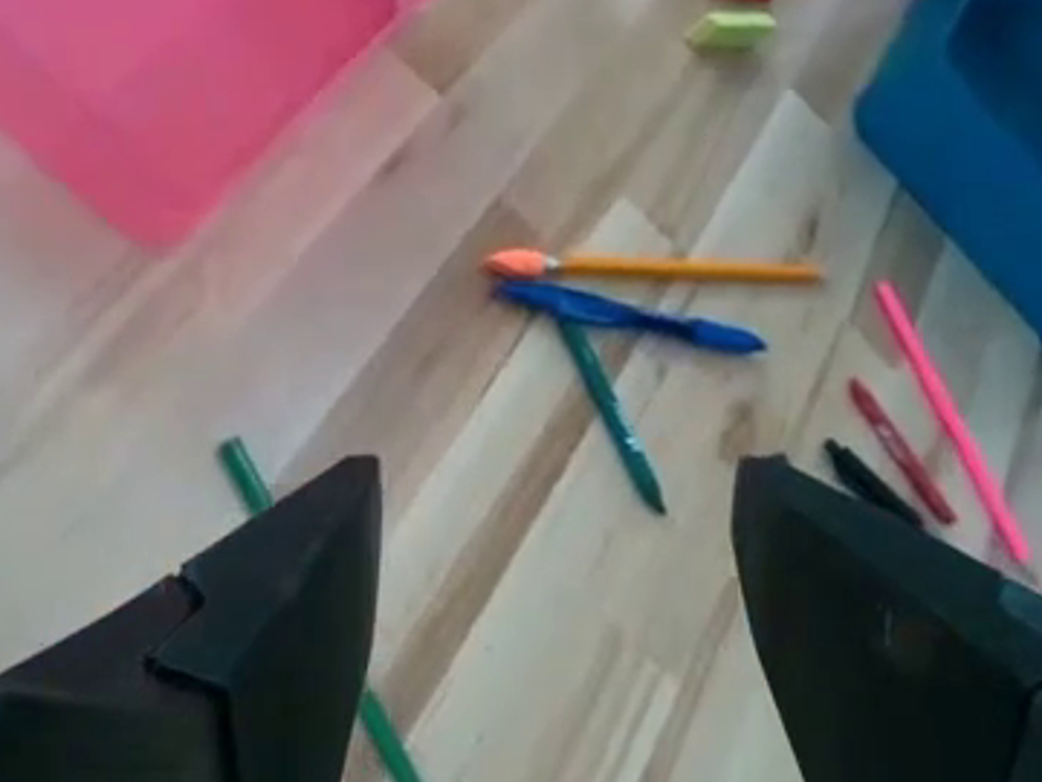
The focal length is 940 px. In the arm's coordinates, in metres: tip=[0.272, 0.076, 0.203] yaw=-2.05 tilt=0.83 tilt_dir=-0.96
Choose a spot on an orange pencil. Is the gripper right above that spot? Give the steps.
Orange pencil: pixel (672, 270)
Where the gripper would land: (203, 628)
Gap right in the image ≈ 0.192 m
Gap up in the image ≈ 0.163 m
Image right, in the arm's axes = (cos(yaw), sin(yaw)) = (cos(-2.05), sin(-2.05)) = (-0.461, -0.887)
Image up, in the arm's axes = (-sin(yaw), cos(yaw)) = (0.887, -0.461)
Move = gap right × image right + gap up × image up = 0.192 × (-0.461, -0.887) + 0.163 × (0.887, -0.461) = (0.056, -0.245) m
Target = tip + move = (0.272, 0.076) + (0.056, -0.245) = (0.328, -0.169) m
Distance to move = √(0.056² + (-0.245)²) = 0.251 m
Lined up (within 0.02 m)? 0.251 ≥ 0.02, so no
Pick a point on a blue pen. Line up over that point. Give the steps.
Blue pen: pixel (635, 320)
Where the gripper would land: (203, 628)
Gap right in the image ≈ 0.169 m
Gap up in the image ≈ 0.134 m
Image right, in the arm's axes = (cos(yaw), sin(yaw)) = (cos(-2.05), sin(-2.05)) = (-0.461, -0.887)
Image up, in the arm's axes = (-sin(yaw), cos(yaw)) = (0.887, -0.461)
Move = gap right × image right + gap up × image up = 0.169 × (-0.461, -0.887) + 0.134 × (0.887, -0.461) = (0.041, -0.212) m
Target = tip + move = (0.272, 0.076) + (0.041, -0.212) = (0.313, -0.136) m
Distance to move = √(0.041² + (-0.212)²) = 0.216 m
Lined up before the move (within 0.02 m)? 0.216 ≥ 0.02, so no
